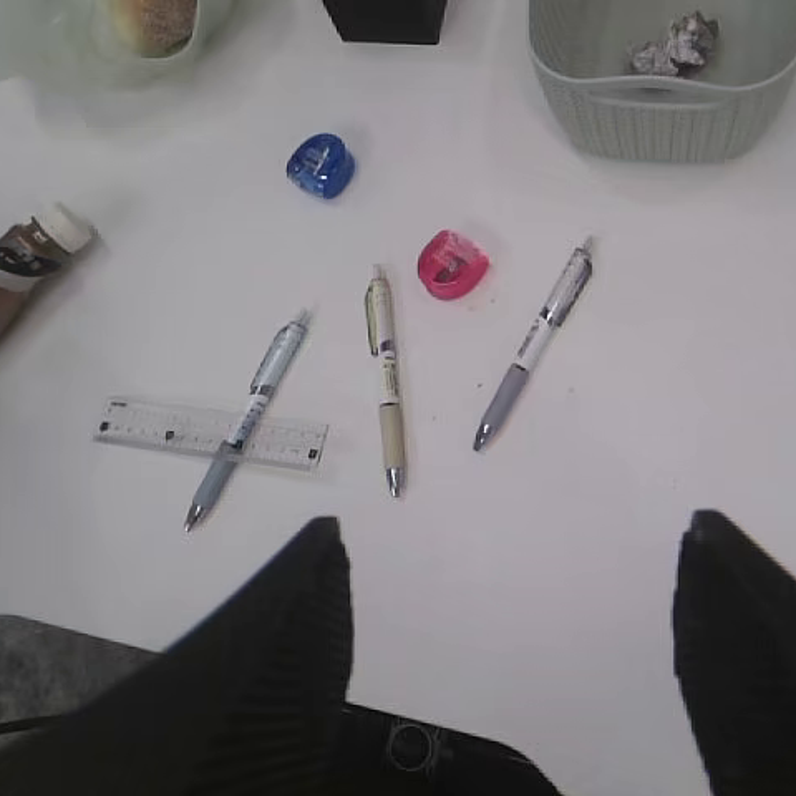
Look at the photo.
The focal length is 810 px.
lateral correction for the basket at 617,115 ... right
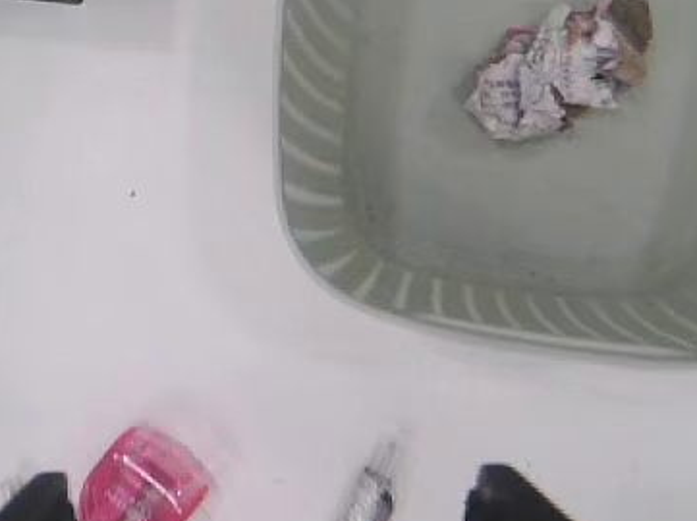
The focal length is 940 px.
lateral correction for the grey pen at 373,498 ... right
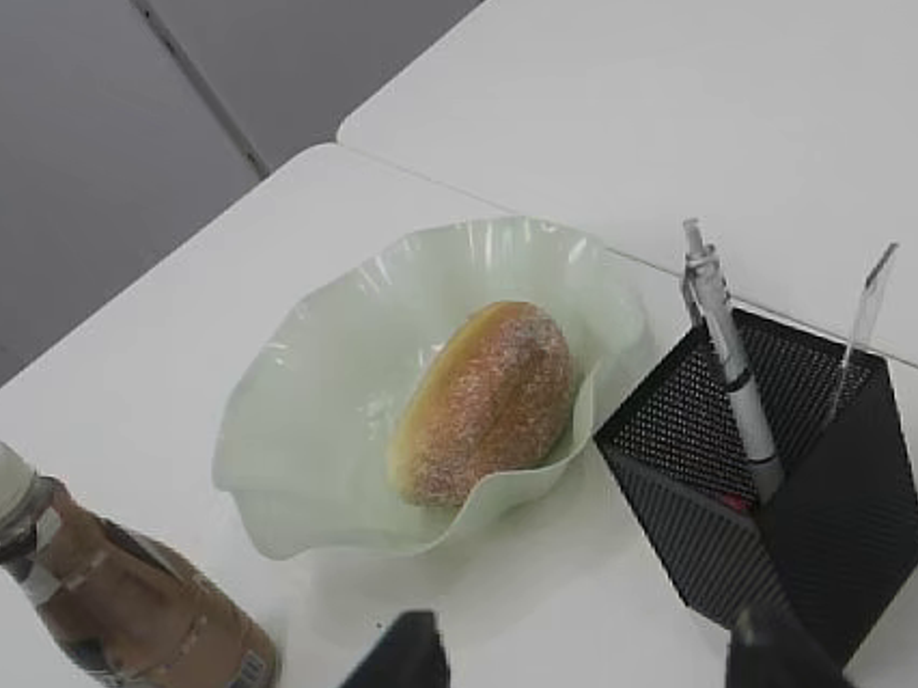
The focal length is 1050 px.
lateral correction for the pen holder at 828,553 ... right
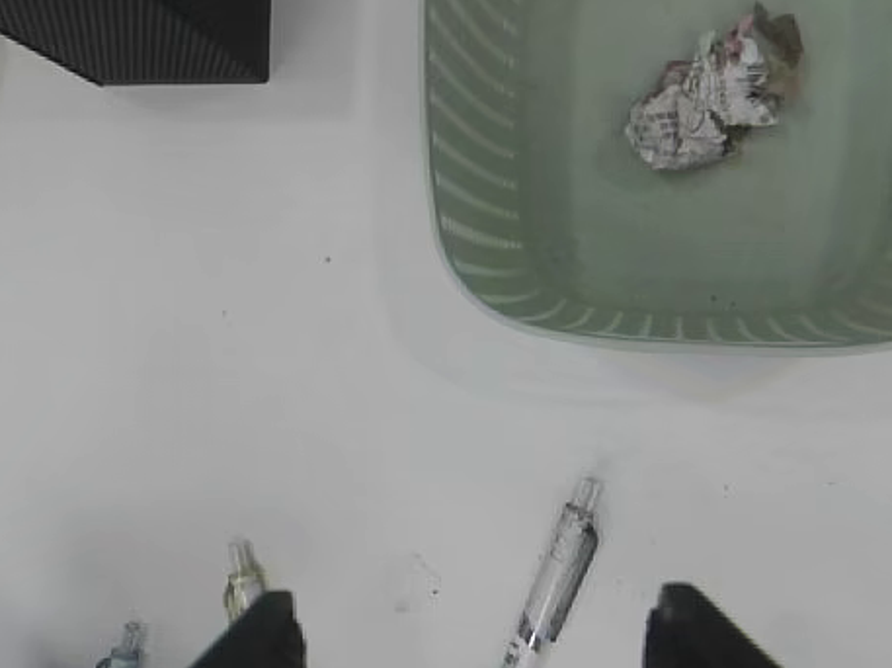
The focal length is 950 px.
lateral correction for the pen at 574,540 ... right
